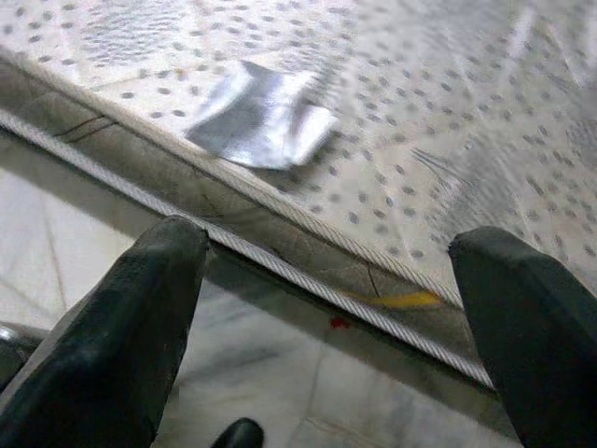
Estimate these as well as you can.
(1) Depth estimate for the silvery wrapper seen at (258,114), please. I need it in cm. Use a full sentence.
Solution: The estimated depth of the silvery wrapper seen at (258,114) from the camera is 30.2 cm.
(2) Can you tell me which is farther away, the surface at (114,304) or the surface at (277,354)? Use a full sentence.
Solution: Ranking the surface at (114,304) and the surface at (277,354) by depth, the farther comes out as the surface at (277,354).
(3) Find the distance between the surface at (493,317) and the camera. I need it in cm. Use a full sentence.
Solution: Looking through the camera, the surface at (493,317) is about 8.4 cm away.
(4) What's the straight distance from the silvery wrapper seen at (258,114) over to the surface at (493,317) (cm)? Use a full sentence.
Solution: The vector from the silvery wrapper seen at (258,114) to the surface at (493,317) has a length of 25.3 cm.
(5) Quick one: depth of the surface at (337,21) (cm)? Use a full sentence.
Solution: The surface at (337,21) sits 33.1 cm from the camera.
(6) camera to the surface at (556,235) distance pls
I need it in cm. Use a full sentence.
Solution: The range from the camera to the surface at (556,235) is 30.6 cm.
